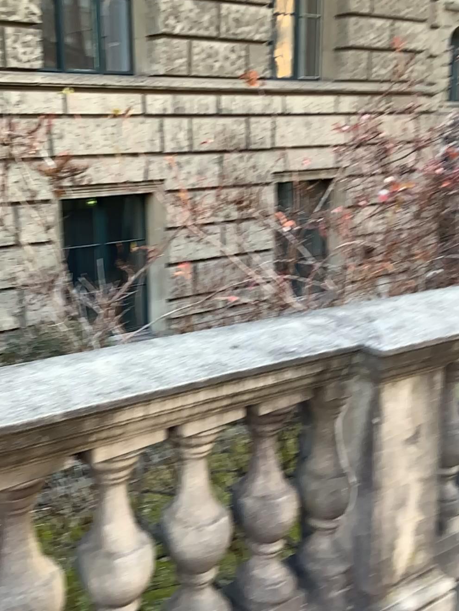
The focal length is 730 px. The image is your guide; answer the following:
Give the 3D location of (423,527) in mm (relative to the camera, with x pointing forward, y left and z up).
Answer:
(2502, -644, -737)

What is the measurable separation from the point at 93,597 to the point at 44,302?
1009 millimetres

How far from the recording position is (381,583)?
2.37 m

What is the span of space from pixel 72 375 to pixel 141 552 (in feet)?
1.83

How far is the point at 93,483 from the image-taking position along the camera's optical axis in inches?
73.4

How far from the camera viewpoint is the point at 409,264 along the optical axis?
2.87 meters

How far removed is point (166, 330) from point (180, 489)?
0.58m

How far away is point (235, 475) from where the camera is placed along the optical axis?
222 centimetres

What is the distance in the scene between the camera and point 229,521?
217cm

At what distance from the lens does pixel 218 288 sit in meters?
2.90

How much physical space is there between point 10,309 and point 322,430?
1.22 meters

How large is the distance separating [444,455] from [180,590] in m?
1.22

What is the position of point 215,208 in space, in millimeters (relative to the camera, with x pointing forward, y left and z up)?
(3252, 64, 431)

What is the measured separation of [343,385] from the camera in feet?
7.29

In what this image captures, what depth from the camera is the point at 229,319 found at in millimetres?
2512

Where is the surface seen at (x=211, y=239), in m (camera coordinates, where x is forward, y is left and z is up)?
(3.26, 0.08, 0.29)

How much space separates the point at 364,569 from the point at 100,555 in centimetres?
91

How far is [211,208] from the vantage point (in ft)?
10.7
